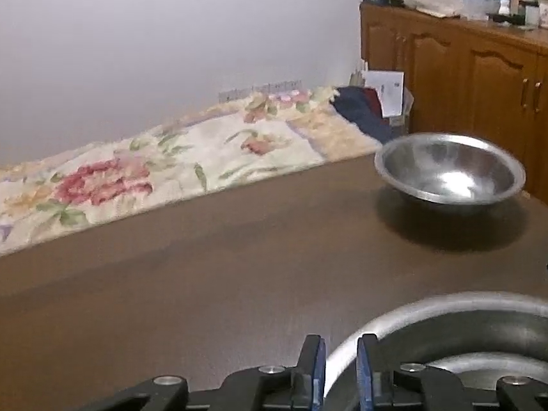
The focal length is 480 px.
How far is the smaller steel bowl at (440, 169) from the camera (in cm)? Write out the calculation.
Actual size ≈ 13.1 cm
Edge pixels: (375, 160), (523, 182)
Apparent size = √((523 − 375)² + (182 − 160)²) = 150 px
Distance from the camera = focal length × actual size / apparent size = 480 × 13.1 / 150 = 41.9 cm
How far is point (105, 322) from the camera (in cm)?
29.6
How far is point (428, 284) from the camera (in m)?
0.333
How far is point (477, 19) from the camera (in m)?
1.628
